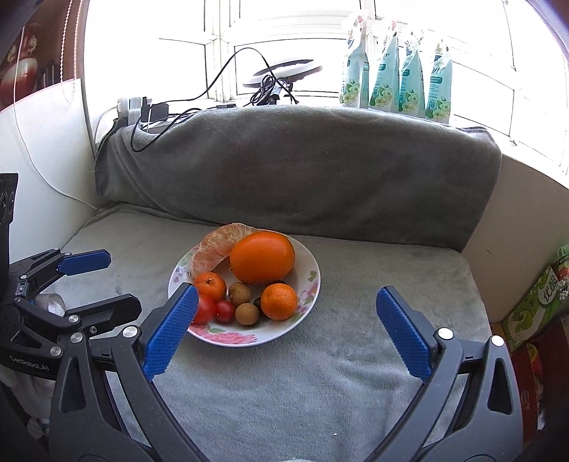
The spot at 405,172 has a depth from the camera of 0.252m.
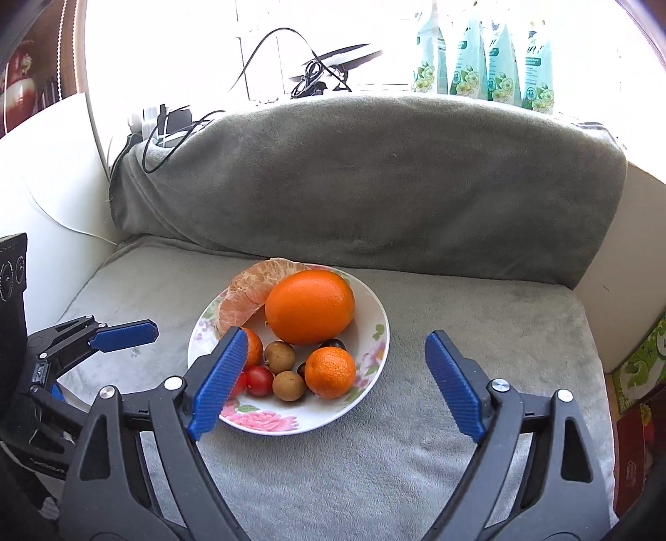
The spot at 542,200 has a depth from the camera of 0.183m.
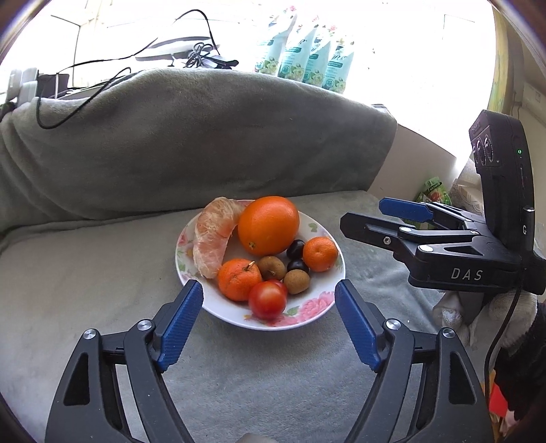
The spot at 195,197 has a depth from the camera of 0.285m.
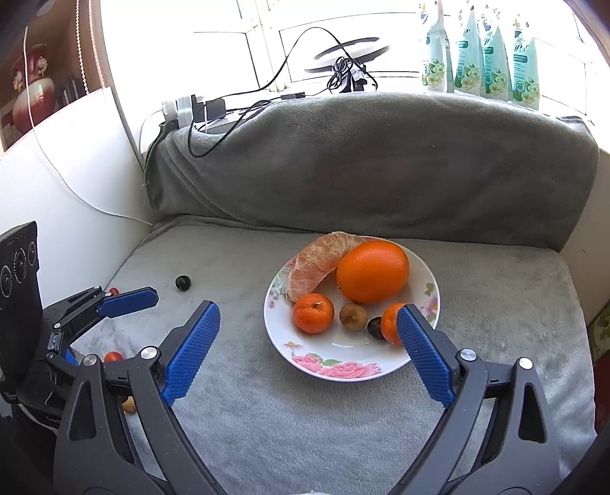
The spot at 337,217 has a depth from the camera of 0.332m.
